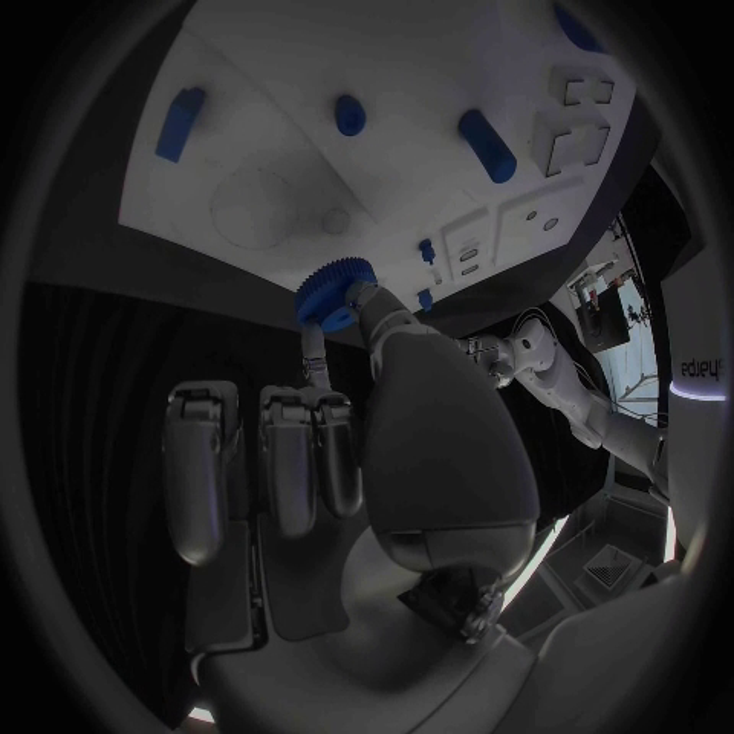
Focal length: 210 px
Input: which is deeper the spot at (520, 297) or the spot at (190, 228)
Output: spot at (520, 297)
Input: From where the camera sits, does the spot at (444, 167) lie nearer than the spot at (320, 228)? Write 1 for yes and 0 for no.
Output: 1
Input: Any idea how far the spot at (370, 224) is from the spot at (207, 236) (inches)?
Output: 5.2
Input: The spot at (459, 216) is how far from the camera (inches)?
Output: 6.6
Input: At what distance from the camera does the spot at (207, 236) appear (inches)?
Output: 4.6
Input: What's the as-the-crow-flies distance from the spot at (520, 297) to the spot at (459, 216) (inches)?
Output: 16.5
